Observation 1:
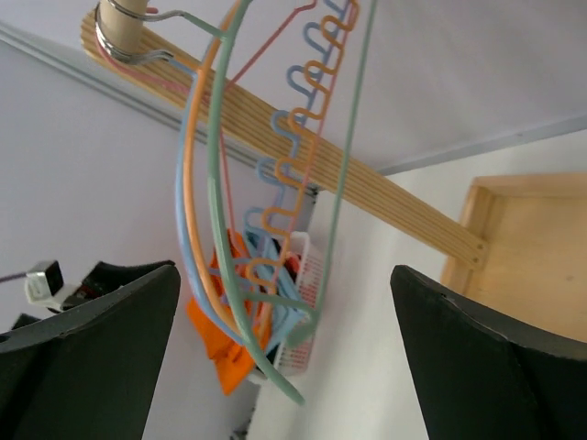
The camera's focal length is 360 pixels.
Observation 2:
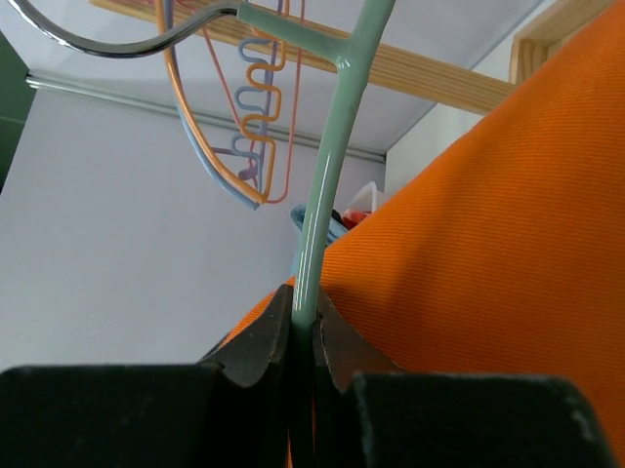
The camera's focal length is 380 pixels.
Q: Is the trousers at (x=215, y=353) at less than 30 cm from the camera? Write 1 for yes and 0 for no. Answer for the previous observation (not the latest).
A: 0
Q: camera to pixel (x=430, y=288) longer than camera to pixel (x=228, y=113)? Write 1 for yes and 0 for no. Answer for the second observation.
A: 0
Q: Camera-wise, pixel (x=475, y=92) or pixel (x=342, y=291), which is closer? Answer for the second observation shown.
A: pixel (x=342, y=291)
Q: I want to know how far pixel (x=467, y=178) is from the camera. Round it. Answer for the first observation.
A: 64 cm
